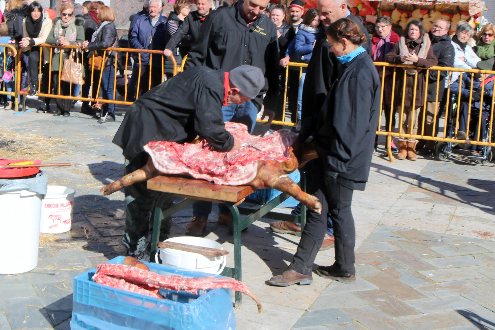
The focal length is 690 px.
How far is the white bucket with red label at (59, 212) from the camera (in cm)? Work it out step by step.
Opposite edges: (59, 185), (54, 233)
True span ~ 37.2 cm
Apparent span = sqrt((59 - 54)**2 + (233 - 185)**2) = 48 px
Distance = focal length * true span / apparent span = 690 * 37.2 / 48 = 534.8 cm
